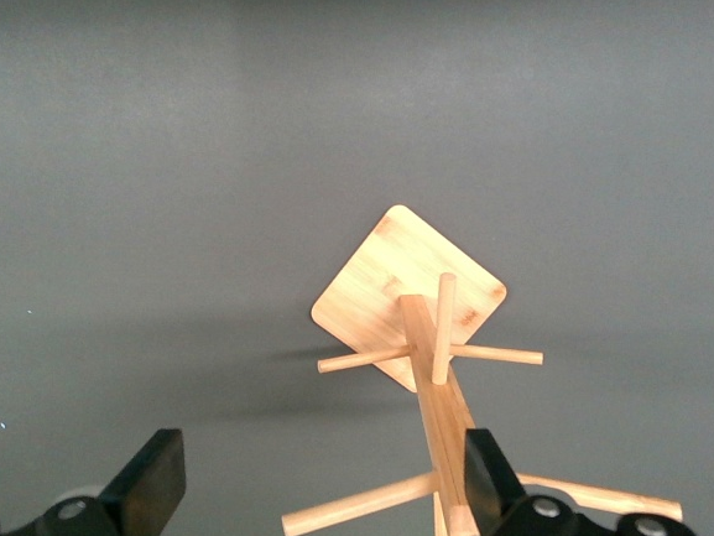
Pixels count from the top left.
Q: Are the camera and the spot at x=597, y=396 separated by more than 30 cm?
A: yes
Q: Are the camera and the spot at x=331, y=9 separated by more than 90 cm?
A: no
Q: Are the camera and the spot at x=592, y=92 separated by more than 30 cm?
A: yes
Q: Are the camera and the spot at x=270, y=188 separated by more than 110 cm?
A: no
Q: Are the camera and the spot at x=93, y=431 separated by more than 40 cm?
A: yes
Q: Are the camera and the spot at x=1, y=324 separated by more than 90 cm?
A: no
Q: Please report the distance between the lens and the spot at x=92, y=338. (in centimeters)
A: Maybe 54.7 cm.
